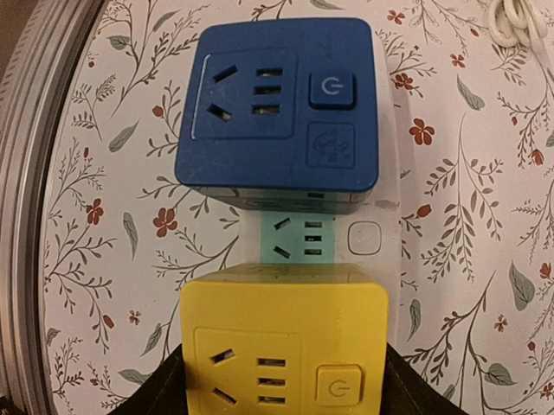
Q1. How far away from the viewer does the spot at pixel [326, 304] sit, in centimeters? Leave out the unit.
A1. 7.3

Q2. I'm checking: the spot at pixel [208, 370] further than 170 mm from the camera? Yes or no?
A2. no

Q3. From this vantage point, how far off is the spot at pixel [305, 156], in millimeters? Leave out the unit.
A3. 78

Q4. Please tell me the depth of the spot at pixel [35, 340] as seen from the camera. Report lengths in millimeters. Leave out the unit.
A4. 192

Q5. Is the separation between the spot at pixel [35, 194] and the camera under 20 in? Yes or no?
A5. yes

